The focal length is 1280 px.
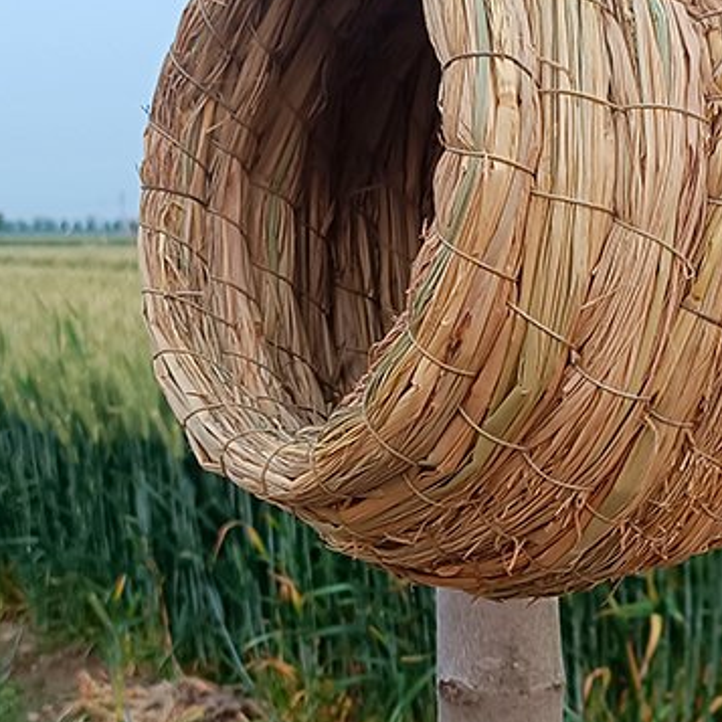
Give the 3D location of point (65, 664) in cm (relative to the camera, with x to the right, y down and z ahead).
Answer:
(-73, 76, 325)

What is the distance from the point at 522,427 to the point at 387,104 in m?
0.49

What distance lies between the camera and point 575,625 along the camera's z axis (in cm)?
215

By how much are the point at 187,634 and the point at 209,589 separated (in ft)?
0.78

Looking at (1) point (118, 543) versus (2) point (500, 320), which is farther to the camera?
(1) point (118, 543)

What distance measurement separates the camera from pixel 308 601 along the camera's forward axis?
2.57 meters

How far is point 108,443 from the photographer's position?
9.88 ft

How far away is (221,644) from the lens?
113 inches

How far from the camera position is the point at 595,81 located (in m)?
0.61

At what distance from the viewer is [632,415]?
0.62 meters

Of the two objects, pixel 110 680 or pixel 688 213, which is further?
pixel 110 680

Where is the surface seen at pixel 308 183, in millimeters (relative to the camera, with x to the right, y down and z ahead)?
(-38, -135, 994)

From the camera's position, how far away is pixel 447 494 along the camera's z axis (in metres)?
0.64

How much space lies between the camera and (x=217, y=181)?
2.92 feet

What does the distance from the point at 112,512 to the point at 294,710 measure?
31.4 inches

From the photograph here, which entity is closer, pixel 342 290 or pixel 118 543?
pixel 342 290

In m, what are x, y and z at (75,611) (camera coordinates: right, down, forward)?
(-0.71, 0.64, 3.30)

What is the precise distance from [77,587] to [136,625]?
0.30 meters

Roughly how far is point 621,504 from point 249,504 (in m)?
2.06

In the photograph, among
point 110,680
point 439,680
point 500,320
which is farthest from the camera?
point 110,680

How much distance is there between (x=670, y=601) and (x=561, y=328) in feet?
5.14

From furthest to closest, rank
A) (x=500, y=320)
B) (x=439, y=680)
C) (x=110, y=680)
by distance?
(x=110, y=680) > (x=439, y=680) > (x=500, y=320)

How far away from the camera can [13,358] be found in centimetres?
369
